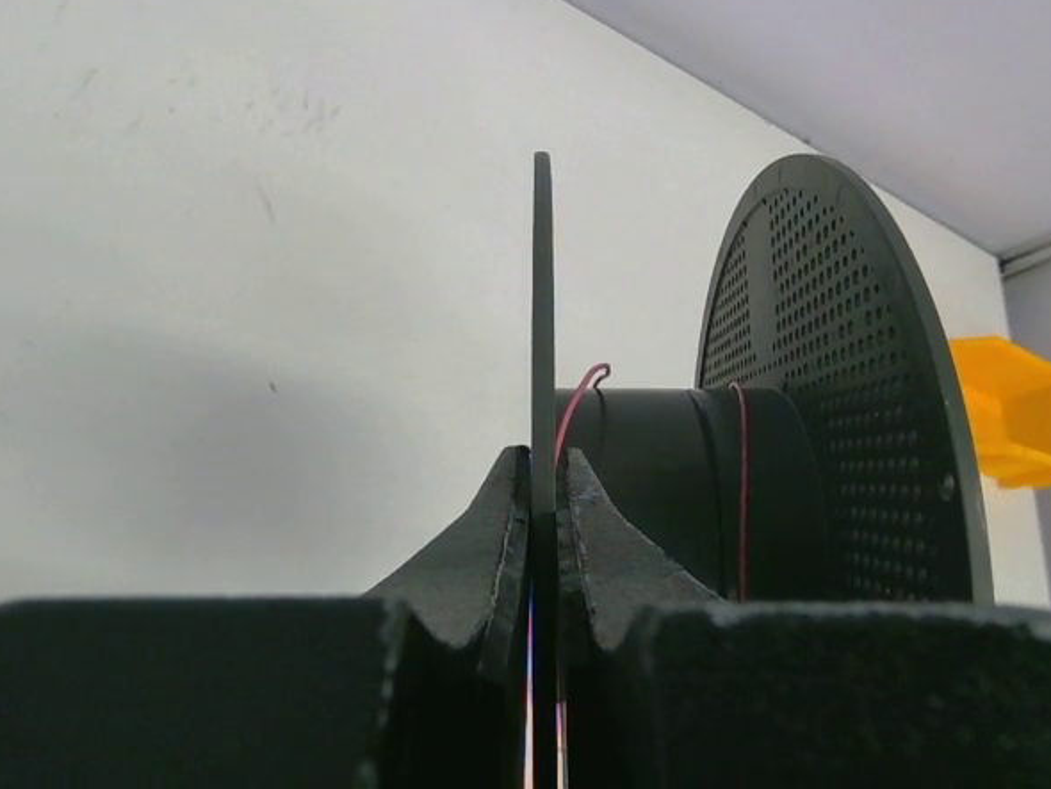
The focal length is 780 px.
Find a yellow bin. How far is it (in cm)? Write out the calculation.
Location: (1019, 389)
Opposite edges: (1009, 341), (1039, 487)
Size in pixels = √((1039 - 1009)² + (487 - 341)²) = 149 px
True size ≈ 15.3 cm
Depth = focal length × true size / size in pixels = 780 × 15.3 / 149 = 80.1 cm
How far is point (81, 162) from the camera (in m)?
0.437
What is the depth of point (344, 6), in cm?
56.4
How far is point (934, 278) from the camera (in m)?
0.859
